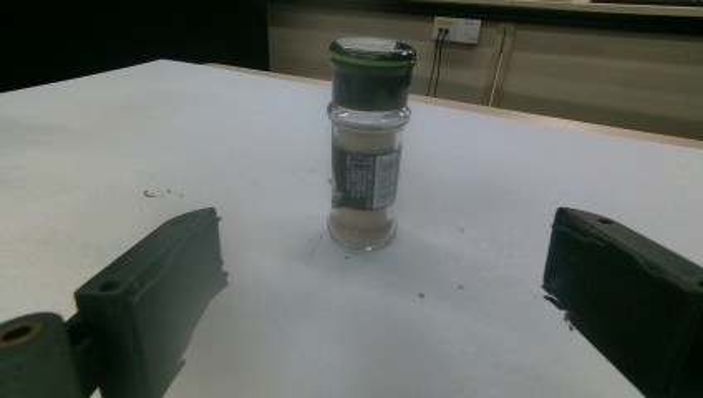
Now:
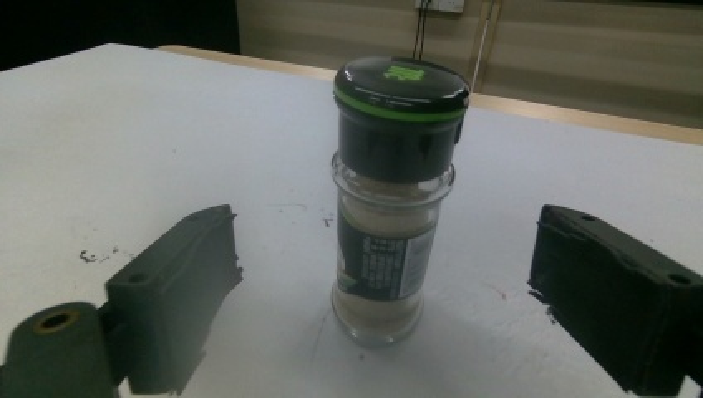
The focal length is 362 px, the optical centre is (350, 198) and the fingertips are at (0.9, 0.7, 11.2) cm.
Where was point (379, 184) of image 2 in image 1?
[358, 114]
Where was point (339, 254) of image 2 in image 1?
[332, 182]
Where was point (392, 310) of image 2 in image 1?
[369, 221]
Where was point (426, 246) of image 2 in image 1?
[393, 166]
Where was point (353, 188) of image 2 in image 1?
[341, 118]
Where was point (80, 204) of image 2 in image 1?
[142, 163]
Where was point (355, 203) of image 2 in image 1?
[342, 129]
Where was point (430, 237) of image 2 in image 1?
[395, 160]
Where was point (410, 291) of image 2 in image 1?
[382, 203]
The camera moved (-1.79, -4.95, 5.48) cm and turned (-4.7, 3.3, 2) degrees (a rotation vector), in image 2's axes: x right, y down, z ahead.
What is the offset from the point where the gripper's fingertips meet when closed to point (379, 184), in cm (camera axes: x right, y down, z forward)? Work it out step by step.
In image 1: (358, 114)
Lens distortion: small
With the camera's turn undone = (358, 114) rotated by (4.7, -3.3, -2) degrees = (334, 82)
Disparity in y = 82 - 184 = -102 px
Pixels from centre = 82 - 198 = -116 px
Depth = (focal length * move down - pixels from centre * move ahead) / disparity = (362 * (-4.95) - (-116) * 5.48) / (-102) = (-1791.9 - (-635.68)) / (-102) = -1156.22 / (-102) = 11.3 cm
Right of the camera = (x - centre x) * depth / focal length = (379 - 350) * 11.3 / 362 = 0.9 cm
Down from the camera = (y - centre y) * depth / focal length = (184 - 198) * 11.3 / 362 = -0.4 cm
From the fingertips = (right, down, depth) - fingertips = (0.9, -0.4, 11.3) - (0.9, 0.7, 11.2) = (0.0, -1.1, 0.1) cm
Between the fingers? maybe
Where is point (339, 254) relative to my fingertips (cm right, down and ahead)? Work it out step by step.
In image 1: (332, 182)
Lens distortion: small
With the camera's turn undone = (332, 182) rotated by (4.7, -3.3, -2) degrees = (310, 153)
Disparity in y = 153 - 254 = -101 px
Pixels from centre = 153 - 198 = -45 px
Depth = (focal length * move down - pixels from centre * move ahead) / disparity = (362 * (-4.95) - (-45) * 5.48) / (-101) = (-1791.9 - (-246.6)) / (-101) = -1545.3 / (-101) = 15.3 cm
Right of the camera = (x - centre x) * depth / focal length = (339 - 350) * 15.3 / 362 = -0.5 cm
Down from the camera = (y - centre y) * depth / focal length = (254 - 198) * 15.3 / 362 = 2.4 cm
From the fingertips = (right, down, depth) - fingertips = (-0.5, 2.4, 15.3) - (0.9, 0.7, 11.2) = (-1.4, 1.7, 4.1) cm
Between the fingers? no
